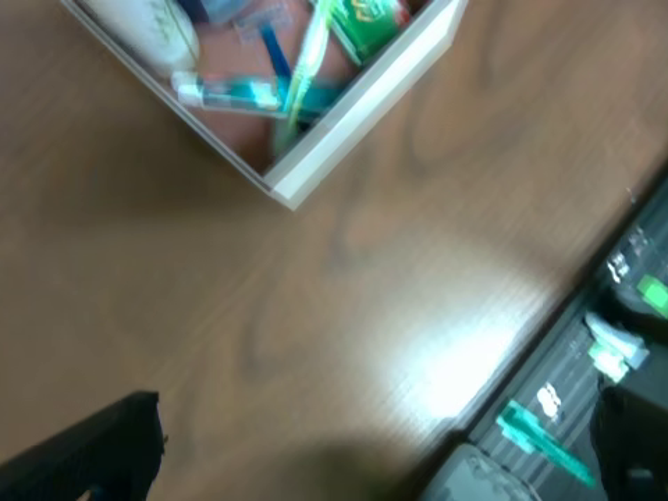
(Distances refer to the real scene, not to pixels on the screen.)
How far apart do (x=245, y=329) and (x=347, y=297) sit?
8.7cm

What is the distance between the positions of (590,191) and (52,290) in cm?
45.2

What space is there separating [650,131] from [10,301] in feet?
1.800

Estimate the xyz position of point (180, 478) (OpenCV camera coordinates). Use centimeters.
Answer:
(-12.6, 18.7, 37.9)

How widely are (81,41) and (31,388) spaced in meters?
0.291

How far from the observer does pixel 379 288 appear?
1.209 feet

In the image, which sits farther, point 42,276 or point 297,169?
point 42,276

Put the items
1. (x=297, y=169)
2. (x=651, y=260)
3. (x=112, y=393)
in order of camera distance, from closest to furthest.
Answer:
(x=297, y=169)
(x=651, y=260)
(x=112, y=393)

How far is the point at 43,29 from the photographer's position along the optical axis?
392 mm

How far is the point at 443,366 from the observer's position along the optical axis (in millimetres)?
364

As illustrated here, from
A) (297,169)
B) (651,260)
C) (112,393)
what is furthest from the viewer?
(112,393)

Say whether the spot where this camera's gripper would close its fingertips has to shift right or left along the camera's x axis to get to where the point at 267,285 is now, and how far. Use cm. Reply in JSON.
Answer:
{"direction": "left", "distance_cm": 6.0}

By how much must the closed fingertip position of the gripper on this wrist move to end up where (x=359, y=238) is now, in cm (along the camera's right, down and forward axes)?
(1.5, -4.3, 27.5)

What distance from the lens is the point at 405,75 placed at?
32.9 cm

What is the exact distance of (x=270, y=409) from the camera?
1.227ft

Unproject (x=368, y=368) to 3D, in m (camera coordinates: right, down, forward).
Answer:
(0.028, 0.096, 0.369)

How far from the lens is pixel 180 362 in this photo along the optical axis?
0.380m

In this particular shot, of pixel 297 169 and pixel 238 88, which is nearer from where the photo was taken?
pixel 297 169

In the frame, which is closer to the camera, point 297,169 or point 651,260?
point 297,169

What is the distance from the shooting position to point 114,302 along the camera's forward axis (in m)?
0.384

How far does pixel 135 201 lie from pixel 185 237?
0.168 feet

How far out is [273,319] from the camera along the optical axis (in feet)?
1.229

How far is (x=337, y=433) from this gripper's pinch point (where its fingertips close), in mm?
298

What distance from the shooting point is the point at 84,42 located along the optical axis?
15.31 inches

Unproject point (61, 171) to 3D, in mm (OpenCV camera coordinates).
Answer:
(-224, -65, 389)

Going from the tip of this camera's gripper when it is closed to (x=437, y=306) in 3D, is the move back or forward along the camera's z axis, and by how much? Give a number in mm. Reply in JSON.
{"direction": "forward", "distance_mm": 270}

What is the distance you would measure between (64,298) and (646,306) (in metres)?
0.472
